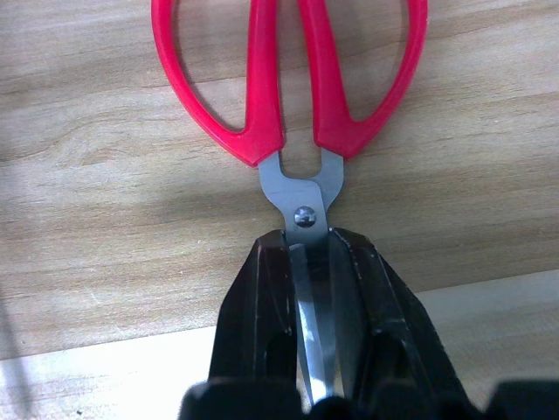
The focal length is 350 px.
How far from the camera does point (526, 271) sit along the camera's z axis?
106 millimetres

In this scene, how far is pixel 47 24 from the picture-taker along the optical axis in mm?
119

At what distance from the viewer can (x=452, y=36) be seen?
0.114m

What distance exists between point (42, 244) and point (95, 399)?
0.053 metres

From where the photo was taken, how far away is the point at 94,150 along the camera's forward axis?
0.376ft

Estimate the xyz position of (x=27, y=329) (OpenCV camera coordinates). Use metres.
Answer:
(-0.082, 0.038, 0.112)

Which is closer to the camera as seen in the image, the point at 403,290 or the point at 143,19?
the point at 403,290

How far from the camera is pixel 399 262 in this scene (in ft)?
0.352

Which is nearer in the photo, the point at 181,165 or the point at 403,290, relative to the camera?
the point at 403,290

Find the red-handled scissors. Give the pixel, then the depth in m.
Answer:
(264, 87), 0.108 m

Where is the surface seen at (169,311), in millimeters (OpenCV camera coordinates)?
(-35, 31, 110)

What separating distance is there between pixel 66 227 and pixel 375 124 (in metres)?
0.105

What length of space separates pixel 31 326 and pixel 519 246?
15.9cm

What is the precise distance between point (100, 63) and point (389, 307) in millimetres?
120

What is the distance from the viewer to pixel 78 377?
0.109 metres

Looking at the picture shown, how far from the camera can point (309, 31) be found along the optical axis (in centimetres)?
11.0

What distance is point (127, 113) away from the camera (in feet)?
0.378
